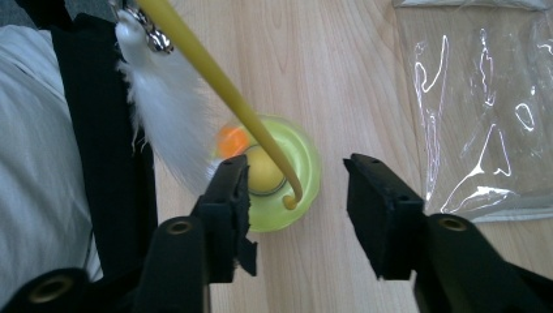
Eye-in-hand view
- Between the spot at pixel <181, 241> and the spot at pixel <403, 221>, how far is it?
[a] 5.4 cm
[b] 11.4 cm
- [a]
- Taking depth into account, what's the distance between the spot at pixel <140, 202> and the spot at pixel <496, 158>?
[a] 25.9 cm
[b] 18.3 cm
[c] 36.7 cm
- [c]
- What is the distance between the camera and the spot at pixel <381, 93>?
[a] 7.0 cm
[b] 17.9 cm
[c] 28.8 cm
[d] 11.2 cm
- [c]
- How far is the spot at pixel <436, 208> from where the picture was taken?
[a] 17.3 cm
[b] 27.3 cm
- [b]
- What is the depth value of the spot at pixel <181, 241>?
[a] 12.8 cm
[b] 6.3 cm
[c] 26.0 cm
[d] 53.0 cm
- [b]
